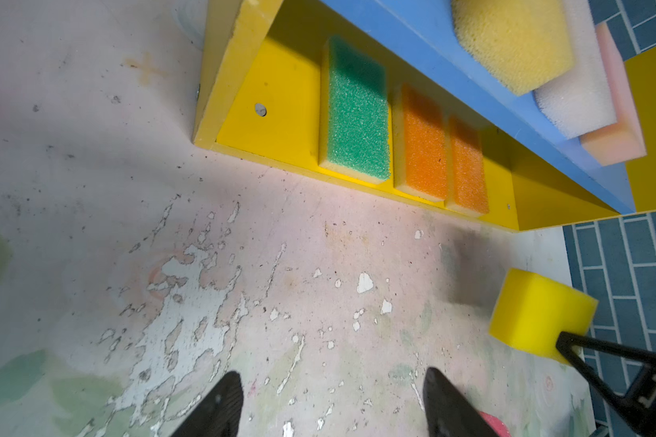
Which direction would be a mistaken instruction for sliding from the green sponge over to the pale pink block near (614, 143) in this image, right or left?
left
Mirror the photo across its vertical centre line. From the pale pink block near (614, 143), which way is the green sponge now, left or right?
right
